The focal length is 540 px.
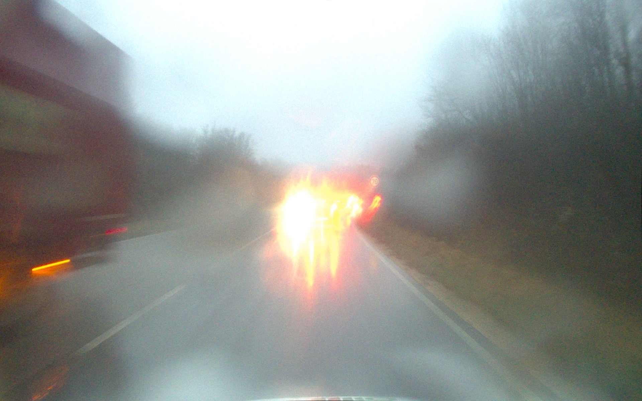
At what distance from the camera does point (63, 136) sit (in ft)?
20.7

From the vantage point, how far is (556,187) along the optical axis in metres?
18.1

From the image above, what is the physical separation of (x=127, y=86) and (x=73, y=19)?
84.8 inches

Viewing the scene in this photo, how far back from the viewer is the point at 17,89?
530 centimetres

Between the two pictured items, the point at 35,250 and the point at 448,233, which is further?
the point at 448,233

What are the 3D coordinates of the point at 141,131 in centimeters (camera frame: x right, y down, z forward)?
(-310, -105, 906)

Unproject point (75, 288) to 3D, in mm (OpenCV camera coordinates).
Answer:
(-3229, 1124, 6940)

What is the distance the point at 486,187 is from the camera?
22583mm

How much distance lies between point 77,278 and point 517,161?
19148mm

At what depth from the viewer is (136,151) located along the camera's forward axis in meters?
8.91

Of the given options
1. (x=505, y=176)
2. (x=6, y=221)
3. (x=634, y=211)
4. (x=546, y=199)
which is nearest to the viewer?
(x=6, y=221)

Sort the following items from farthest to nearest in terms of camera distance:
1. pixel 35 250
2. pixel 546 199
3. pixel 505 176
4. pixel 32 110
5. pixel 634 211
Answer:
1. pixel 505 176
2. pixel 546 199
3. pixel 634 211
4. pixel 35 250
5. pixel 32 110

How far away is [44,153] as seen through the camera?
229 inches

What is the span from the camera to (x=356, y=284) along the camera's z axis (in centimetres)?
3412

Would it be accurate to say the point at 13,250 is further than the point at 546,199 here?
No

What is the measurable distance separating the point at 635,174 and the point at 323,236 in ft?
49.4

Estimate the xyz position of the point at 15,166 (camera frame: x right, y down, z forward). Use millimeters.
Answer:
(-3036, -282, 5279)

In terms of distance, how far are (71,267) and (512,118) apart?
1577 cm

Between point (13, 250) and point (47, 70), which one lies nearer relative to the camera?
point (13, 250)

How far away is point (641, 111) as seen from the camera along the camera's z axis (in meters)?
15.6

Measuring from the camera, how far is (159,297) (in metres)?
7.88

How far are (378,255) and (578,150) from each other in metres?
20.3

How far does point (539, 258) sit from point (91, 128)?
45.2 feet
